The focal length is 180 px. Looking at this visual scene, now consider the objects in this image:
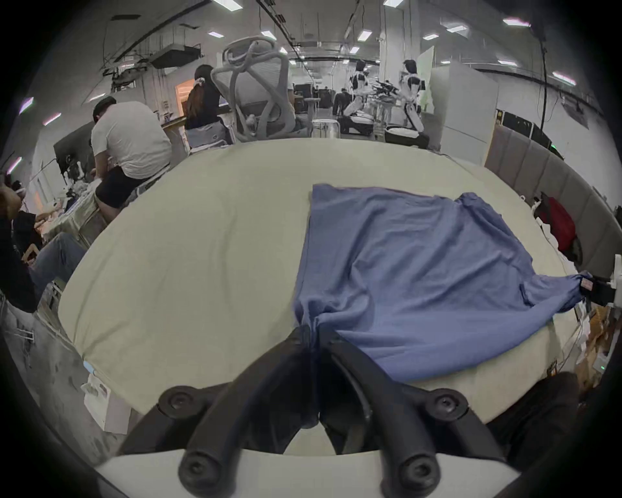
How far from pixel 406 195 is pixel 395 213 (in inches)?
4.45

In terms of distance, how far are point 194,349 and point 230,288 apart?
10.8 centimetres

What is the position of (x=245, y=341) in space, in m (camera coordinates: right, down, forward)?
(-0.084, 0.116, 0.207)

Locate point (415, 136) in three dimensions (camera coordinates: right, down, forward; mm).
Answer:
(1574, -1707, 2161)

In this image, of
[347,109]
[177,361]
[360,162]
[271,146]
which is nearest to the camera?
[177,361]

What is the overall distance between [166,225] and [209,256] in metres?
0.229

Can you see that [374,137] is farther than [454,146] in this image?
Yes

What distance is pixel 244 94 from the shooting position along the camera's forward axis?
2.683 feet

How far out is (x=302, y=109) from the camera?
1.149 metres

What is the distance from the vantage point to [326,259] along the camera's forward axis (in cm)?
28.9

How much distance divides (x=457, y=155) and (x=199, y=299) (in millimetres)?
3711

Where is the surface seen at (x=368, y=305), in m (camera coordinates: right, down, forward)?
(0.074, 0.074, 0.228)

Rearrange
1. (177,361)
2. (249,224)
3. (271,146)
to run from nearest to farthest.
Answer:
(177,361)
(249,224)
(271,146)

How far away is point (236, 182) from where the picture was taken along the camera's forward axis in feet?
1.717

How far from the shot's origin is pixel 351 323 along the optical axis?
0.694ft

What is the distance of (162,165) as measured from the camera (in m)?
0.879

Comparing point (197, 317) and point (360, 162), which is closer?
point (197, 317)

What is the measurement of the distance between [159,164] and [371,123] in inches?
136.13

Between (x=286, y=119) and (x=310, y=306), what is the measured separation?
3.998ft

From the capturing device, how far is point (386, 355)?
0.538 ft

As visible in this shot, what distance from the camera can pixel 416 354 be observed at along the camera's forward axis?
6.25 inches

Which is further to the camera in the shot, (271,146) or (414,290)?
(271,146)

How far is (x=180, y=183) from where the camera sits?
588 millimetres
